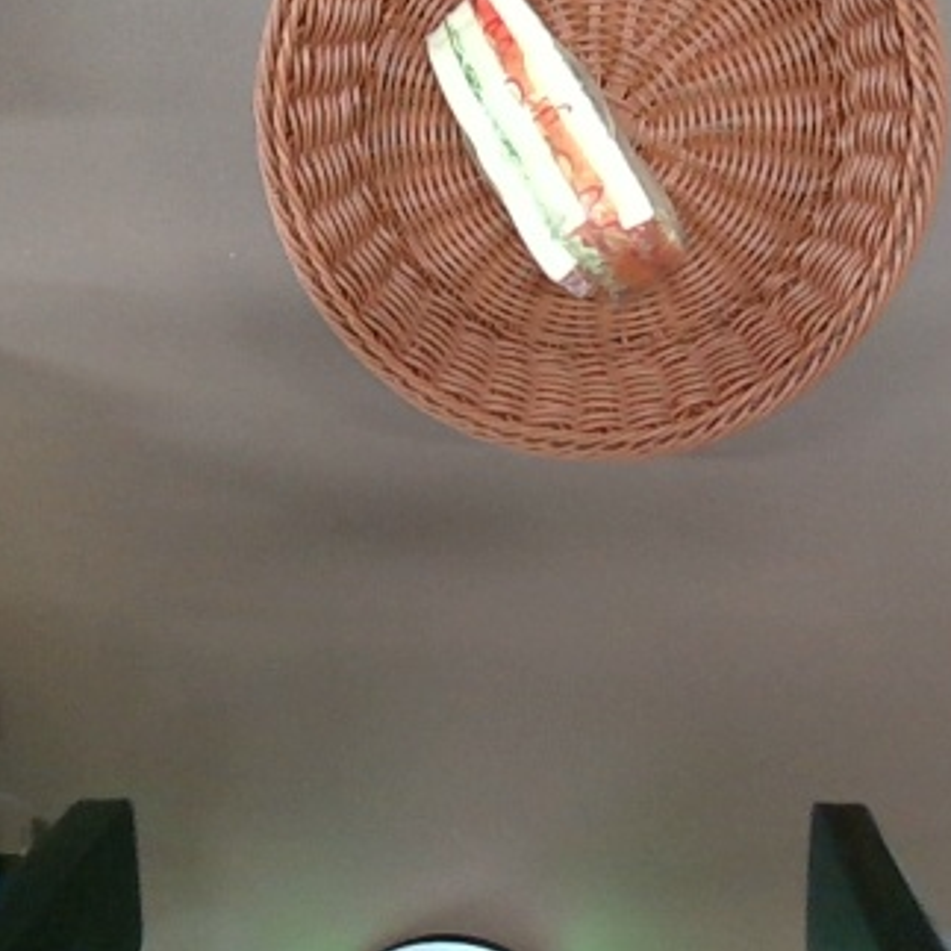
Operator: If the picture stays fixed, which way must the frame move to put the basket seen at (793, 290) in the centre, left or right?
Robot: right
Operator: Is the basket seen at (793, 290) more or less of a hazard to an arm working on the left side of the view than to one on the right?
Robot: less
